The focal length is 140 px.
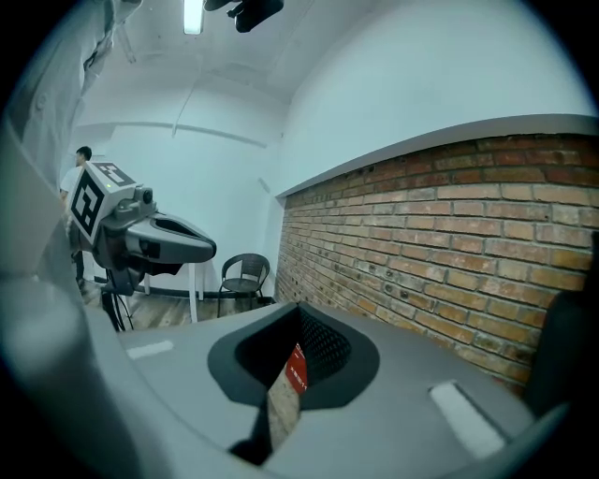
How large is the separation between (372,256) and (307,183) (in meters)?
0.76

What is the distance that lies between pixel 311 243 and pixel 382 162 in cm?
76.3

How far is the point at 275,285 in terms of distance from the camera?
1773mm

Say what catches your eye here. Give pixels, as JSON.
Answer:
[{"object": "red box", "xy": [295, 367]}]

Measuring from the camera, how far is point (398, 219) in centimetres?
54.2

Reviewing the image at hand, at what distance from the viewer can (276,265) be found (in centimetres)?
180.0

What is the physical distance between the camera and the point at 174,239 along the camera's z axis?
123 millimetres

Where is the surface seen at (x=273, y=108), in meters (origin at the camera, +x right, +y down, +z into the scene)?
(-0.415, -1.878, 1.648)

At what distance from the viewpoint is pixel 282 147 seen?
1.72m

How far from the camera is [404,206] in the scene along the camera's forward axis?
51.9 cm

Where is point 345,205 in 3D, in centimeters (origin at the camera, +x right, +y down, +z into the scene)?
(27.2, -18.4, 84.2)

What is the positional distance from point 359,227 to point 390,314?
0.45m

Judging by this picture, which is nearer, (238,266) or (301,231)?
(301,231)

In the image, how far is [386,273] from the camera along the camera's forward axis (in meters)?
0.57

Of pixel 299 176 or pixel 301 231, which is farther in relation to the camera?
pixel 301 231

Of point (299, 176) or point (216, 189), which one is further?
point (216, 189)

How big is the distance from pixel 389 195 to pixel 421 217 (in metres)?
0.19

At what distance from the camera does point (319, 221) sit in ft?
3.52
